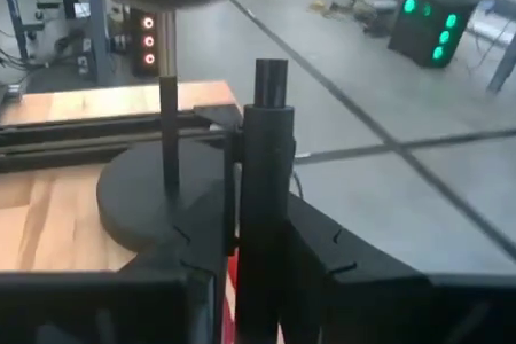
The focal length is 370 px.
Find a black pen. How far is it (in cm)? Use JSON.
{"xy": [266, 203], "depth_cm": 8.2}
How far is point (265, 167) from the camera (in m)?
0.081
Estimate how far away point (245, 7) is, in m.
4.037
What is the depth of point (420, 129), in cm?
207.5
